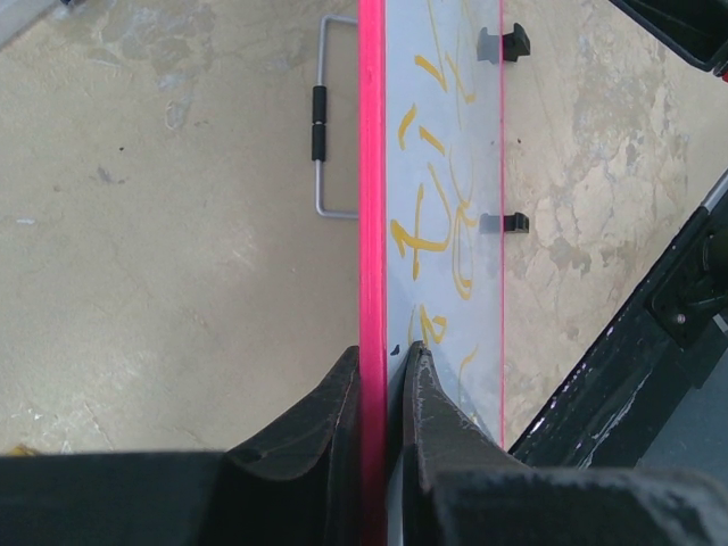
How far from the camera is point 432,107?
0.162 meters

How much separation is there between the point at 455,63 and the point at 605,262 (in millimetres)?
315

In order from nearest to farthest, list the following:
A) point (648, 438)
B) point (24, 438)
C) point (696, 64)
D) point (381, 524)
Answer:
point (381, 524) → point (696, 64) → point (24, 438) → point (648, 438)

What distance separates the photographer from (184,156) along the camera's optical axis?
0.349m

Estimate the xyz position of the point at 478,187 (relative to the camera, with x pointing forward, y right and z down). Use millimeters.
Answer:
(253, 61, -45)

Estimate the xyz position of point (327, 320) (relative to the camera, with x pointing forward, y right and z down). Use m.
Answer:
(0.371, -0.027, 0.035)

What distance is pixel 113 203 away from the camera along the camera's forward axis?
0.338 m

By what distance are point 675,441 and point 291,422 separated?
1.645 feet

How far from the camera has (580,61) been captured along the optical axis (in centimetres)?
43.4

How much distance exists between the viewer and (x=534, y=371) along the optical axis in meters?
0.418

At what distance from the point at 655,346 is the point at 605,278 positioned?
86mm

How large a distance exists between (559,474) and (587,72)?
0.490 m

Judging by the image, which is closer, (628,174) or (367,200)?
(367,200)

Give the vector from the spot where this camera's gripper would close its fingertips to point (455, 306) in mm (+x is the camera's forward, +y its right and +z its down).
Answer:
(49, 30, -12)

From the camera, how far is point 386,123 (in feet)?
0.390

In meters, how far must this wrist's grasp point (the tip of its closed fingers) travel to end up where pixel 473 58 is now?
0.173

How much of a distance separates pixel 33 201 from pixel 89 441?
15.7 cm

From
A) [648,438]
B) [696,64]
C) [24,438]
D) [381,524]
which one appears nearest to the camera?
[381,524]

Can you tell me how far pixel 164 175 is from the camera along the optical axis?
34.5cm

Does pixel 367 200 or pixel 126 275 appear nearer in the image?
pixel 367 200

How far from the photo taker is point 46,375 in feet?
1.074

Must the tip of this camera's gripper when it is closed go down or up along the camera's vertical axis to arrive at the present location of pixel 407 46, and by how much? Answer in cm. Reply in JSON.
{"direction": "up", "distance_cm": 8.9}

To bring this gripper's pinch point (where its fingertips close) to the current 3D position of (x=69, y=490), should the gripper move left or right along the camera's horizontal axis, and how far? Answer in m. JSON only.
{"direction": "left", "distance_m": 0.028}

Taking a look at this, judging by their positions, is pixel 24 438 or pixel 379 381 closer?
pixel 379 381

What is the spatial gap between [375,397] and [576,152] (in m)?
0.396

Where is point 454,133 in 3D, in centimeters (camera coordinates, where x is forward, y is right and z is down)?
(19.8, 3.7, -5.7)

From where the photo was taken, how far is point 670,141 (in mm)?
461
